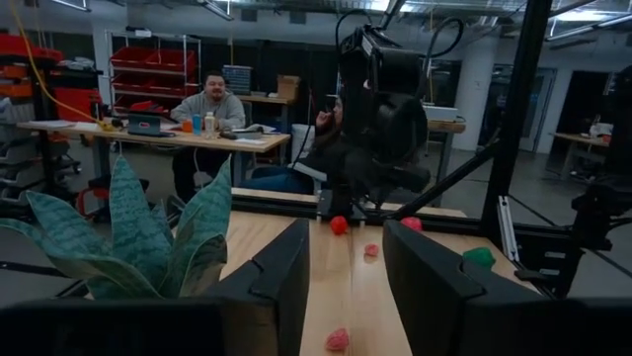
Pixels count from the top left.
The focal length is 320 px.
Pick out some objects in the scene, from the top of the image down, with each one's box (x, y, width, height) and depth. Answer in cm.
red storage bin: [111, 46, 45, 23], 516.4 cm
red storage bin: [147, 49, 50, 25], 514.7 cm
red storage bin: [113, 73, 39, 20], 519.8 cm
cardboard box: [277, 75, 23, 25], 483.3 cm
red storage bin: [148, 77, 51, 21], 519.2 cm
red storage bin: [53, 88, 49, 35], 258.6 cm
laptop: [127, 112, 49, 25], 228.2 cm
plastic bottle: [204, 112, 12, 26], 245.8 cm
plastic bottle: [193, 114, 9, 21], 249.4 cm
green potted plant: [0, 156, 231, 143], 26.9 cm

